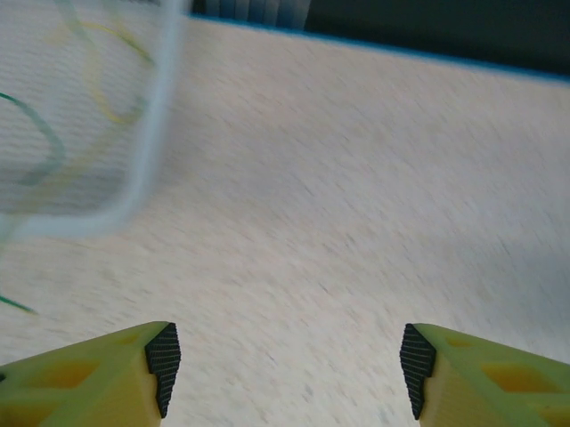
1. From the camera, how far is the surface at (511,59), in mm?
486 millimeters.
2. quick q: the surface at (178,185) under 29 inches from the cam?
Yes
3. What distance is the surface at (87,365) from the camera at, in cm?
7.1 centimeters, roughly.
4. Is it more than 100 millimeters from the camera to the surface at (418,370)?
No
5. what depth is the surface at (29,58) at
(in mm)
The surface at (29,58) sits about 358 millimeters away.
